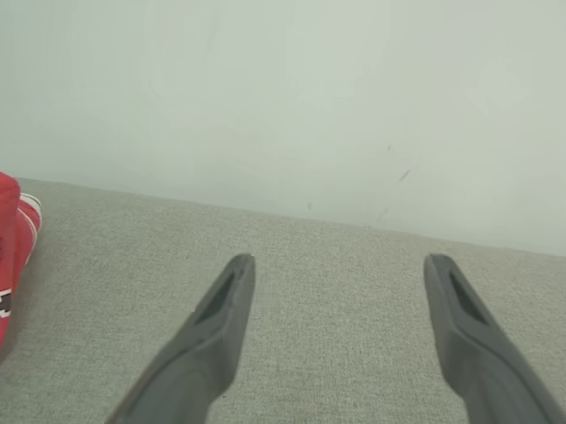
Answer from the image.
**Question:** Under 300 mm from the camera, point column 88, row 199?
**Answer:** nope

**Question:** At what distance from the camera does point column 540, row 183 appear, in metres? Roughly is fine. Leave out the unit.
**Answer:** 0.55

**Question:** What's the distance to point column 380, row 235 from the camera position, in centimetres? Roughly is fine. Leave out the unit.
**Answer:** 39

